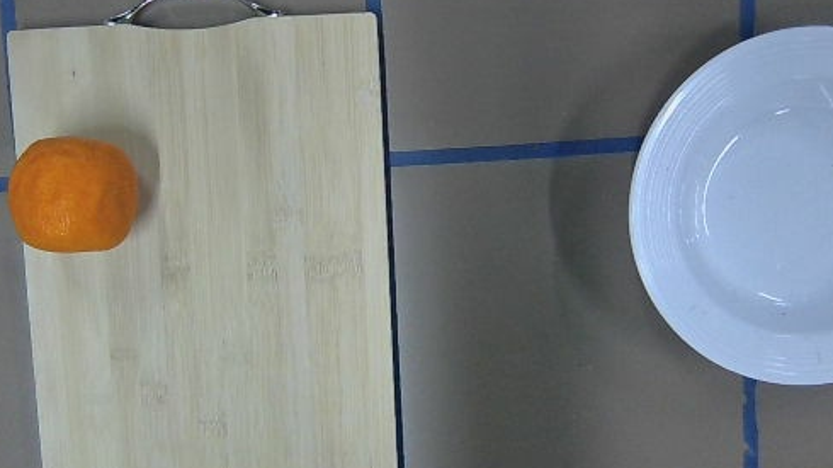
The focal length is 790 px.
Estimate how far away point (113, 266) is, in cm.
52.5
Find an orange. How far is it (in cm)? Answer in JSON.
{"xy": [72, 194], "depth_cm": 44.7}
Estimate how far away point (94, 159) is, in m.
0.460
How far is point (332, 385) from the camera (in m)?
0.528
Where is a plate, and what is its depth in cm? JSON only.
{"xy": [770, 191], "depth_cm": 51.1}
